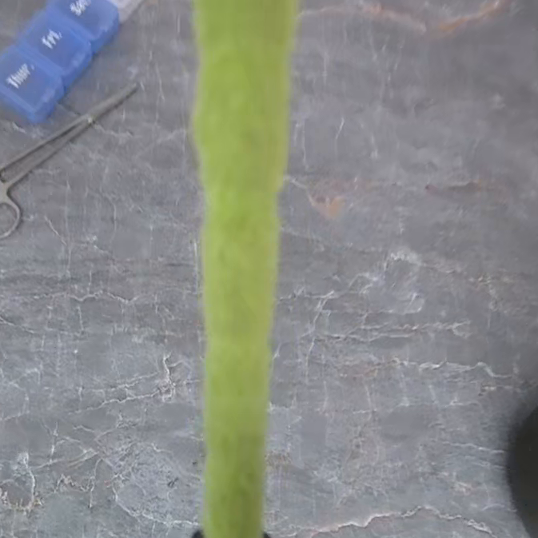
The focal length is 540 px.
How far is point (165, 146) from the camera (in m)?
0.331
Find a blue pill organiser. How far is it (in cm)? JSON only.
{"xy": [29, 77], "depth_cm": 31.3}
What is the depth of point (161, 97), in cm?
34.1
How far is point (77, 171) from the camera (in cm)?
32.3
